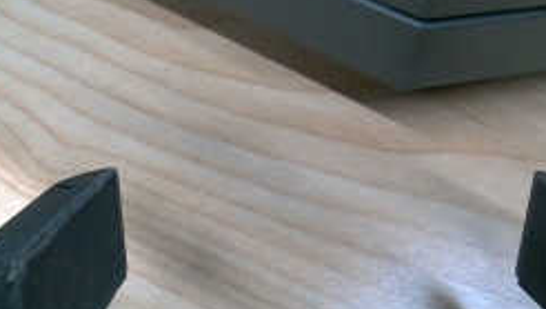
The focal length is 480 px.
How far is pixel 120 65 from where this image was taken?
0.148 metres

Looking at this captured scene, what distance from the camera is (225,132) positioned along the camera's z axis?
0.136m

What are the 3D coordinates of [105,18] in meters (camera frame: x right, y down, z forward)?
(-0.055, -0.045, 0.159)

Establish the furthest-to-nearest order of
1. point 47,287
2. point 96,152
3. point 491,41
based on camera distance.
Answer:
point 96,152 → point 491,41 → point 47,287

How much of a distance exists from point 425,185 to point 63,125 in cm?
10.1

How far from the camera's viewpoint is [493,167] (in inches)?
5.20

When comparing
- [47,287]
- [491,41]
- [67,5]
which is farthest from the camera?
[67,5]

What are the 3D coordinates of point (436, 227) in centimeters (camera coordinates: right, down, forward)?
(4.1, 1.9, 12.2)

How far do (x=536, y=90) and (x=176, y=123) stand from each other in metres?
0.110

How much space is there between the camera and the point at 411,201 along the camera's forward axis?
0.126 metres

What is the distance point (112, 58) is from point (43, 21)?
3.0 cm

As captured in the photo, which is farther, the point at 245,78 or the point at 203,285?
the point at 245,78

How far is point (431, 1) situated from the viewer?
9.7cm

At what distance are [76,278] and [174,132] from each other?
67 millimetres

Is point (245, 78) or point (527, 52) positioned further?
point (245, 78)

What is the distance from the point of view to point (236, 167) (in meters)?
0.130

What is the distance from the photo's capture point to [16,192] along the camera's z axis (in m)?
0.124

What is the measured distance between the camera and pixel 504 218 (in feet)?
0.405

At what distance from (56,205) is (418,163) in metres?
0.093

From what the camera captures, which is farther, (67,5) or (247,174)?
(67,5)

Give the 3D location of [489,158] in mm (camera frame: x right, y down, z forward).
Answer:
(60, 1, 133)

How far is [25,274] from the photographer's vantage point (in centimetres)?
6.1

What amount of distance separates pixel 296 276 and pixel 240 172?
32 millimetres
